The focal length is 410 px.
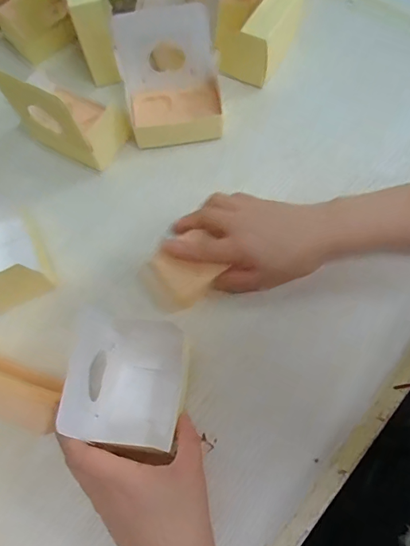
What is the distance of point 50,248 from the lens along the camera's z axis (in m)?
0.43

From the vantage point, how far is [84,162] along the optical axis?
46.5 cm

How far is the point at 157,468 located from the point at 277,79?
1.389ft

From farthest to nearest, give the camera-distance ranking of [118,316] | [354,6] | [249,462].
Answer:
[354,6] → [118,316] → [249,462]

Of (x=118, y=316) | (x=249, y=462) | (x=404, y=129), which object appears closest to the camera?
(x=249, y=462)

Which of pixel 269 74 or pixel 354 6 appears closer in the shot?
pixel 269 74

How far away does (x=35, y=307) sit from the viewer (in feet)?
1.26

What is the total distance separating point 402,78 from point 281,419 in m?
0.41

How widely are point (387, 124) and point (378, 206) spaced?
17.7cm

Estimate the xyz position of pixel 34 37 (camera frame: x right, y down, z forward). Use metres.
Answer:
(-0.193, -0.267, 0.490)

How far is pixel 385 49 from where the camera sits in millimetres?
497

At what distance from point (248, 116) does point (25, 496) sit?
0.44m

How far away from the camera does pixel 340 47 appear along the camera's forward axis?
49.3 cm

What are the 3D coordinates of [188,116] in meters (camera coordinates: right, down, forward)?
(-0.018, -0.181, 0.485)

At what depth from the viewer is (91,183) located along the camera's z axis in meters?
0.46

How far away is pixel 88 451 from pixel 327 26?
52.5cm

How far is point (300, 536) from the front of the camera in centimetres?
30.7

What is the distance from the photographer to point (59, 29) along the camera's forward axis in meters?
0.49

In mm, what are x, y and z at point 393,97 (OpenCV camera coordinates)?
(217, -201, 474)

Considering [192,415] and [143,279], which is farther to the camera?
[143,279]

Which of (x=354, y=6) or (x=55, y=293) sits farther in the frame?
(x=354, y=6)

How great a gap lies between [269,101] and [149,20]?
150 millimetres

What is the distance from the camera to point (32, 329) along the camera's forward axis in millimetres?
374
